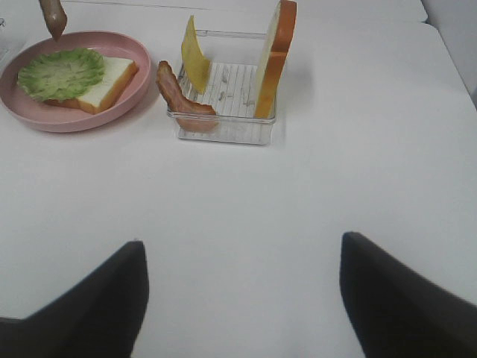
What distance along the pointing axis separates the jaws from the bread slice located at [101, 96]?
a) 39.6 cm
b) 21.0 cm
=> a
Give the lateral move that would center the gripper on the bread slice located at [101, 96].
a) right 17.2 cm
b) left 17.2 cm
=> b
